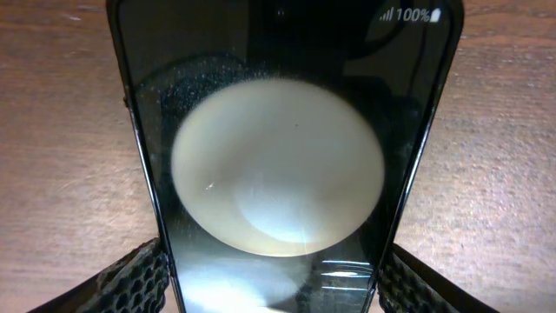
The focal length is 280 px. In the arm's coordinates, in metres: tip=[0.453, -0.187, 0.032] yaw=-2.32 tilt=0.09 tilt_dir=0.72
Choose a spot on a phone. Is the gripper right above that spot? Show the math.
Phone: at (366, 49)
Where the gripper would land: (275, 257)
Gap right in the picture ≈ 0.020 m
Gap up in the picture ≈ 0.066 m
Picture right, in the arm's axes = (cos(yaw), sin(yaw)) = (cos(-2.32), sin(-2.32)) = (-0.681, -0.732)
Picture up, in the arm's axes = (-sin(yaw), cos(yaw)) = (0.732, -0.681)
Move = gap right × picture right + gap up × picture up = 0.020 × (-0.681, -0.732) + 0.066 × (0.732, -0.681) = (0.035, -0.060) m
New position = tip + move = (0.453, -0.187) + (0.035, -0.060) = (0.488, -0.247) m
Length of the move = √(0.035² + (-0.060)²) = 0.069 m
Lined up (within 0.02 m)? 0.069 ≥ 0.02, so no
